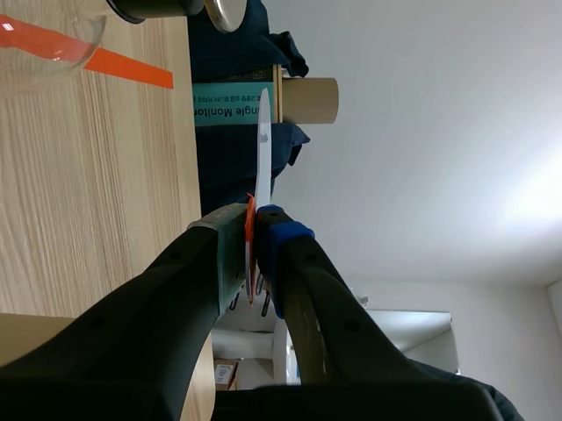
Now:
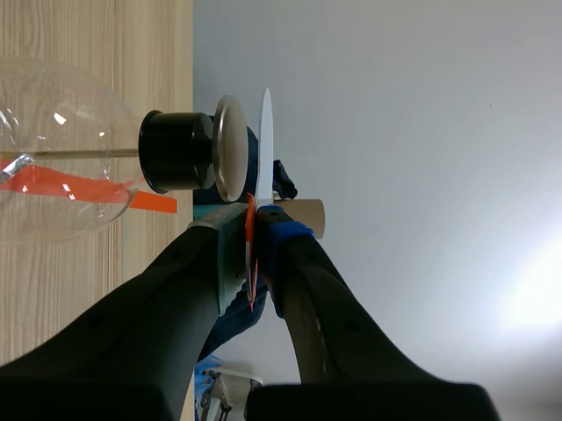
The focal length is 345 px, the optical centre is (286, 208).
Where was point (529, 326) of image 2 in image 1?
[535, 220]
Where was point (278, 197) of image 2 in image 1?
[287, 75]
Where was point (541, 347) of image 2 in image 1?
[541, 239]
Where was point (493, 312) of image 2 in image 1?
[501, 206]
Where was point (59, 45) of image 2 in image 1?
out of view
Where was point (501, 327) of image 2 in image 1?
[506, 220]
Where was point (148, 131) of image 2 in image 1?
moved
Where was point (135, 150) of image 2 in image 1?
out of view
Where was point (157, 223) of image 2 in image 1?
[151, 98]
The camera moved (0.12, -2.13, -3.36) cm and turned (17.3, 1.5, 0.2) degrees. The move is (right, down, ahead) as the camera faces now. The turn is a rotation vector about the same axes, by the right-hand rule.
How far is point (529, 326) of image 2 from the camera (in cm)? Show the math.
In image 1: (535, 220)
Lens distortion: small
Corrected for the turn = (535, 220) rotated by (-17.3, -1.5, -0.2) degrees = (536, 327)
Disparity in x = 536 - 529 = 7 px, too small to triangulate
Depth by eye ≈ 154.6 cm
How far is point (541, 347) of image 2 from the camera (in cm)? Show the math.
In image 1: (541, 239)
Lens distortion: small
Corrected for the turn = (541, 239) rotated by (-17.3, -1.5, -0.2) degrees = (546, 348)
Disparity in x = 546 - 541 = 5 px, too small to triangulate
Depth by eye ≈ 165.6 cm
